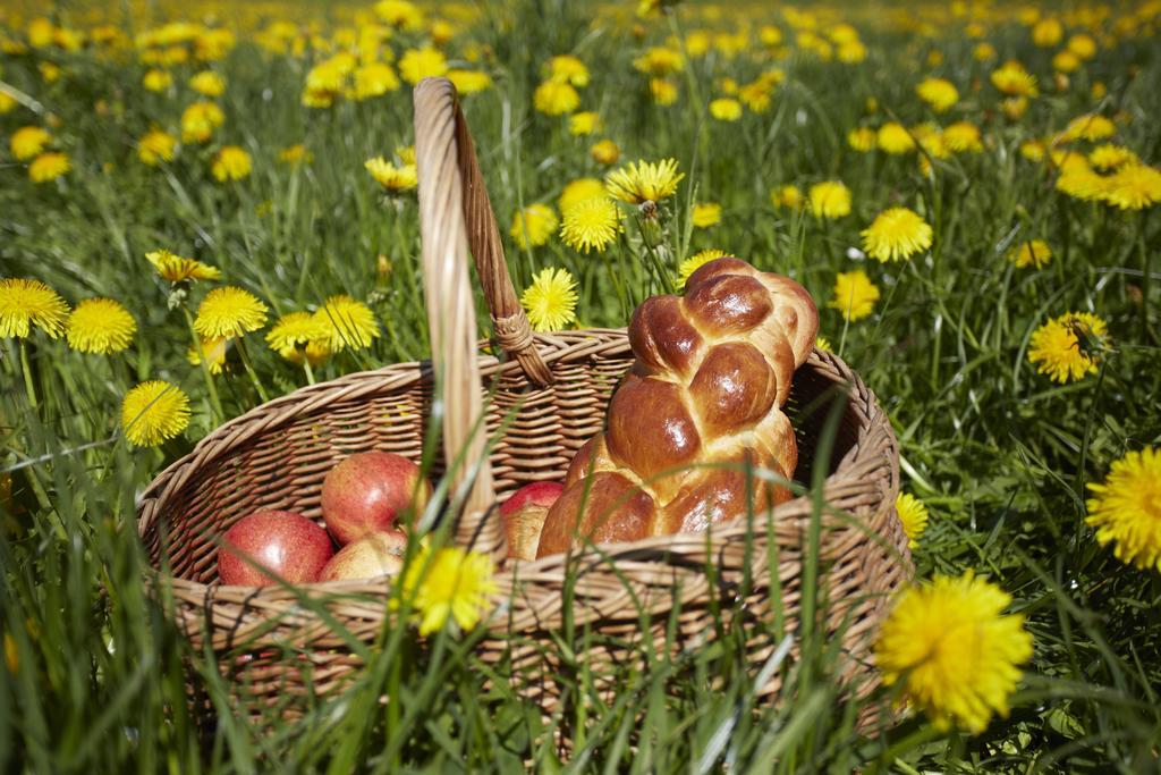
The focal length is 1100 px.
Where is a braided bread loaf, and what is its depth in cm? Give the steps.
Pixel: (691, 412)
Opposite edges: (544, 555), (788, 279)
Size in the image = sqrt((788 - 544)**2 + (555 - 279)**2) = 368 px
Actual size ~ 20.5 cm
Depth = focal length * actual size / size in the image = 1100 * 20.5 / 368 = 61.3 cm
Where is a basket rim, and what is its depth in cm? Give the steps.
Pixel: (497, 369)
Opposite edges: (149, 485), (891, 438)
Size in the image = sqrt((891 - 149)**2 + (485 - 438)**2) = 743 px
Actual size ~ 43.8 cm
Depth = focal length * actual size / size in the image = 1100 * 43.8 / 743 = 64.8 cm
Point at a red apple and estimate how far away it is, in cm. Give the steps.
Pixel: (273, 548)
Opposite edges: (219, 555), (332, 544)
Size in the image = sqrt((332 - 219)**2 + (555 - 544)**2) = 114 px
Actual size ~ 6.9 cm
Depth = focal length * actual size / size in the image = 1100 * 6.9 / 114 = 66.6 cm
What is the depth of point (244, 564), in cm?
64.0
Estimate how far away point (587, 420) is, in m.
0.767
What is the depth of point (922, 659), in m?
0.447
